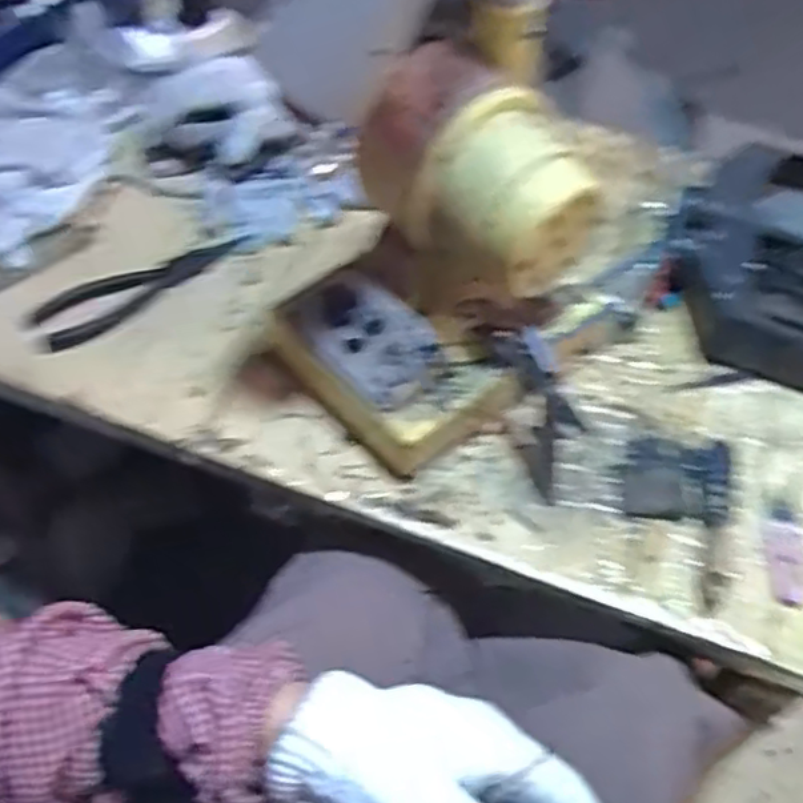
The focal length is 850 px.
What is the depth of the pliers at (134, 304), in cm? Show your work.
Edges: (34, 328), (244, 236)
Actual span parallel to the image plane ~ 19.3 cm
Span in pixels = sqrt((244 - 34)**2 + (328 - 236)**2) = 229 px
Distance = focal length * actual span / span in pixels = 850 * 19.3 / 229 = 71.6 cm
